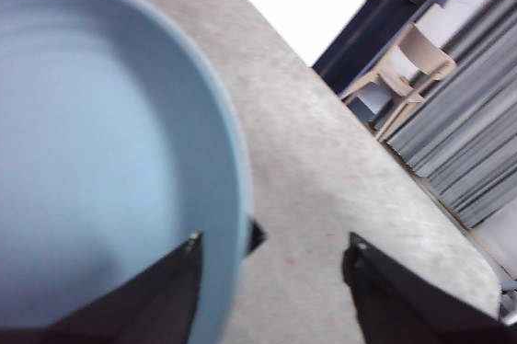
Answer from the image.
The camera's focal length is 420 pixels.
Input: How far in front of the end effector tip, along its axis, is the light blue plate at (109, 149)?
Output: 9.1 centimetres
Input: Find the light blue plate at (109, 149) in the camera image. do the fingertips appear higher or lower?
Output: lower
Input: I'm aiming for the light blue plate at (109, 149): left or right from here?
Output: left
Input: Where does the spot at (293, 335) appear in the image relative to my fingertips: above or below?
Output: below
